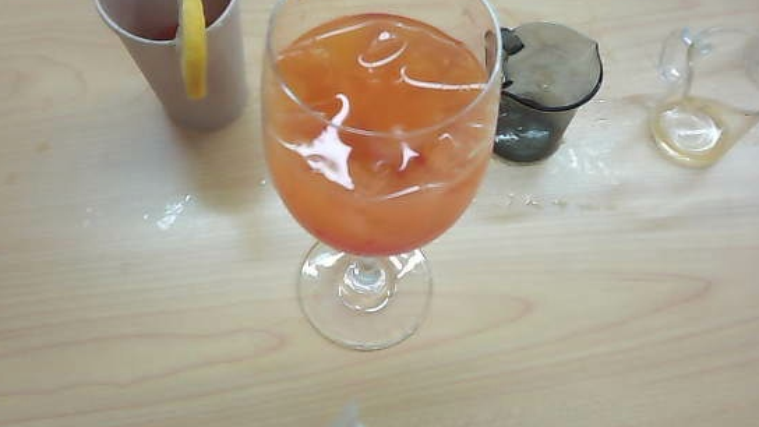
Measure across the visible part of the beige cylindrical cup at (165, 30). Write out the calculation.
Real span ≈ 6.0 cm
Edges: (117, 34), (240, 26)
Span in the image = √((240 − 117)² + (34 − 26)²) = 123 px
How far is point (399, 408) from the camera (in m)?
0.324
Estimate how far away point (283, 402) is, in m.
0.324
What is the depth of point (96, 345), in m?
0.335
